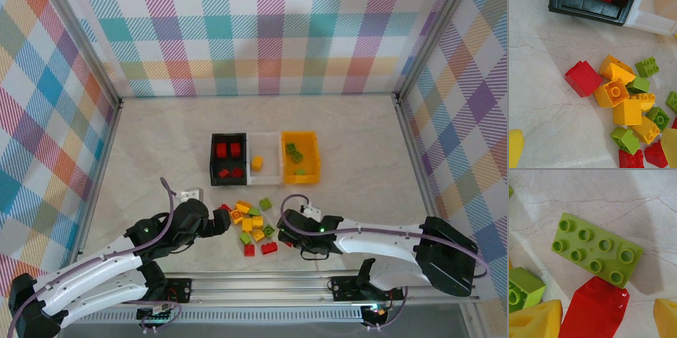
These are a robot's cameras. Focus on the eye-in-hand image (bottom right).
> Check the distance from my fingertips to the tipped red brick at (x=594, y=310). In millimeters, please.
Approx. 15 millimeters
